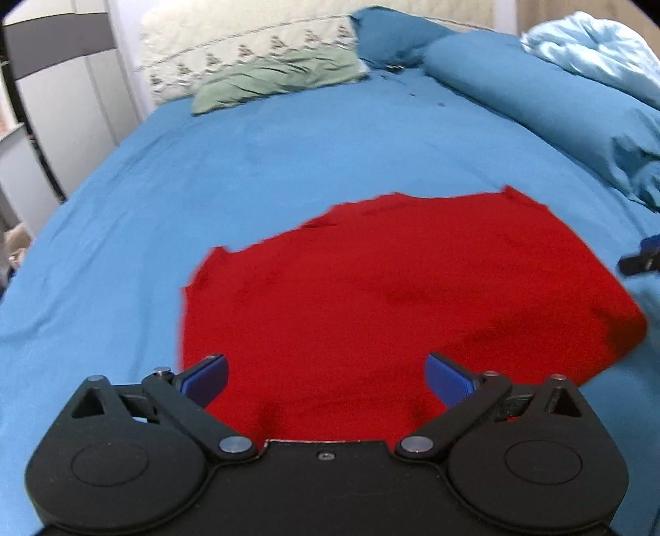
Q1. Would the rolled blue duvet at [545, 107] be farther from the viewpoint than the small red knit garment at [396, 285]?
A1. yes

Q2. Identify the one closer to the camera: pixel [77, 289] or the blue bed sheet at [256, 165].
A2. Pixel [77, 289] is in front.

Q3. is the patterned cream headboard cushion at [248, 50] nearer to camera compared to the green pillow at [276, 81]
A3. no

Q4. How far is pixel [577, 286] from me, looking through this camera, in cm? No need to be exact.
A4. About 24 cm from the camera.

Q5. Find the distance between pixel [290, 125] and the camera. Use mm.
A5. Roughly 623 mm from the viewpoint.

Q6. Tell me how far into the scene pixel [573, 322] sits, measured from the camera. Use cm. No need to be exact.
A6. It's 22 cm away.

